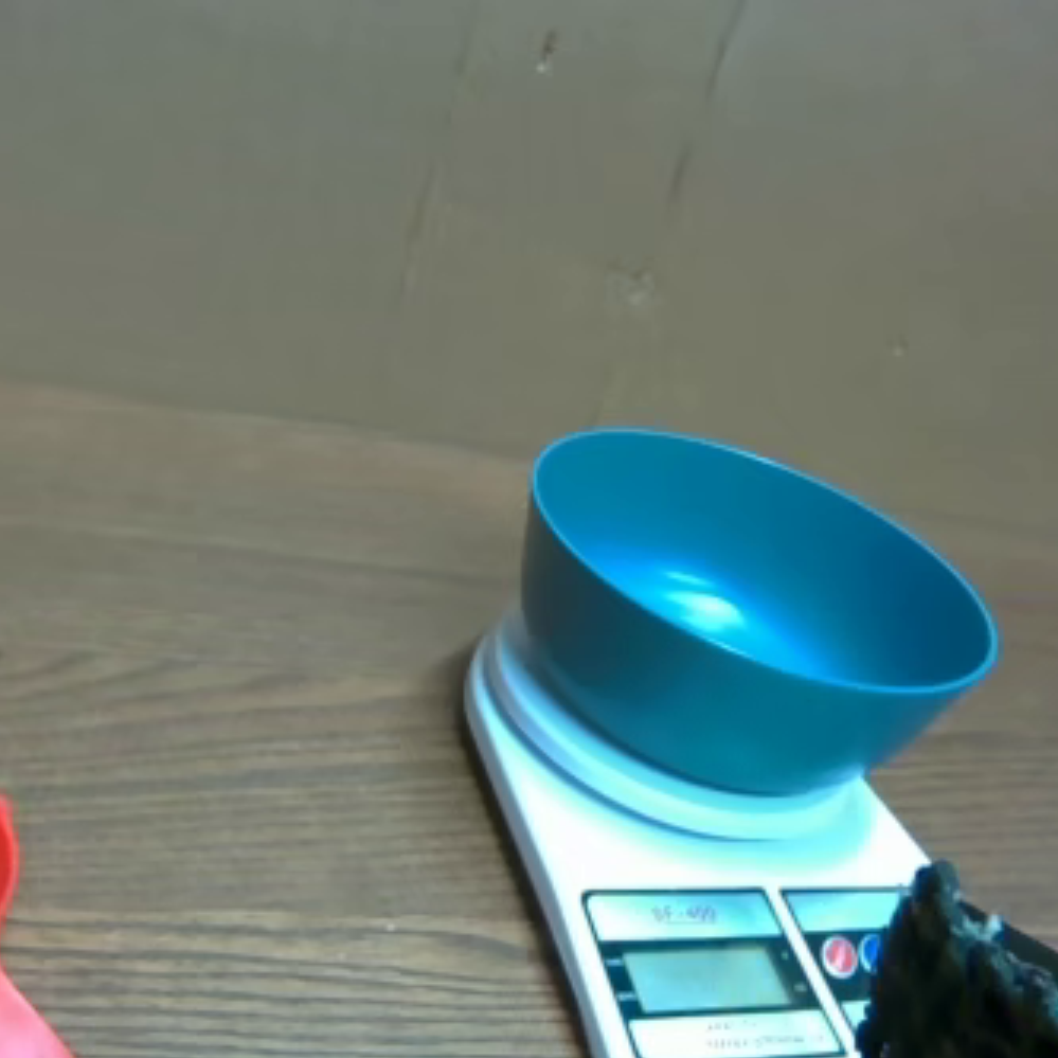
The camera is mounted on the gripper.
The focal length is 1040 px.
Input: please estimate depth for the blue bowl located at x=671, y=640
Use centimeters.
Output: 30 cm
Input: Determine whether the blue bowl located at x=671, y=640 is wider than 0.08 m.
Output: yes
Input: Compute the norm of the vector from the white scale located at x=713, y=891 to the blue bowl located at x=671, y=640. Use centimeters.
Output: 9 cm
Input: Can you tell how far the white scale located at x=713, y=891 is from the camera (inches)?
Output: 13 in
